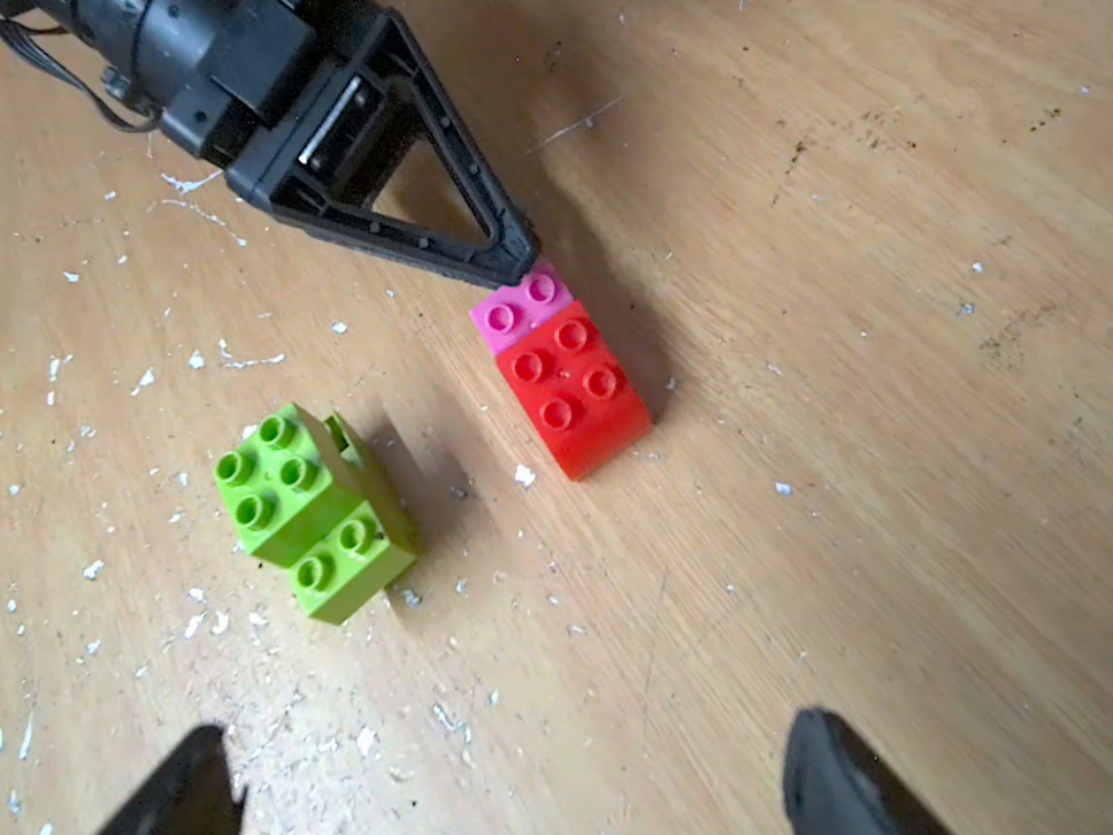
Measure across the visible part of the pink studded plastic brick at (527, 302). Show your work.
Actual span ~ 3.0 cm
Edge pixels: (480, 334), (560, 281)
Apparent span = sqrt((560 - 480)**2 + (334 - 281)**2) = 96 px
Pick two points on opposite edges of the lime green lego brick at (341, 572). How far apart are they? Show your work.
Actual span ~ 3.1 cm
Edge pixels: (302, 608), (386, 534)
Apparent span = sqrt((386 - 302)**2 + (608 - 534)**2) = 112 px
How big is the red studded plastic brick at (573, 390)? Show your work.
Actual span ~ 4.4 cm
Edge pixels: (536, 333), (614, 454)
Apparent span = sqrt((614 - 536)**2 + (454 - 333)**2) = 144 px
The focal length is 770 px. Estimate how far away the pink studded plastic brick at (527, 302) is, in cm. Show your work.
Depth = focal length * actual span / apparent span = 770 * 3.0 / 96 = 24.1 cm
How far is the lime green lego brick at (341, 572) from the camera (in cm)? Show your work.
Depth = focal length * actual span / apparent span = 770 * 3.1 / 112 = 21.3 cm
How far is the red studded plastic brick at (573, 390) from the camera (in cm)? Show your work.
Depth = focal length * actual span / apparent span = 770 * 4.4 / 144 = 23.5 cm
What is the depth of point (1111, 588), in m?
0.195
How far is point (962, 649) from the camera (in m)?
0.199
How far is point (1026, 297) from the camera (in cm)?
23.2
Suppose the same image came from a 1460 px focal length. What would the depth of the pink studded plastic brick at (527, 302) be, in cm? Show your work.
Depth = focal length * actual span / apparent span = 1460 * 3.0 / 96 = 45.6 cm
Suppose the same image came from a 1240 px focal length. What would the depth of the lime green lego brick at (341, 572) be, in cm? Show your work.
Depth = focal length * actual span / apparent span = 1240 * 3.1 / 112 = 34.3 cm
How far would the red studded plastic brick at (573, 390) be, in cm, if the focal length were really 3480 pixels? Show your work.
Depth = focal length * actual span / apparent span = 3480 * 4.4 / 144 = 106.3 cm
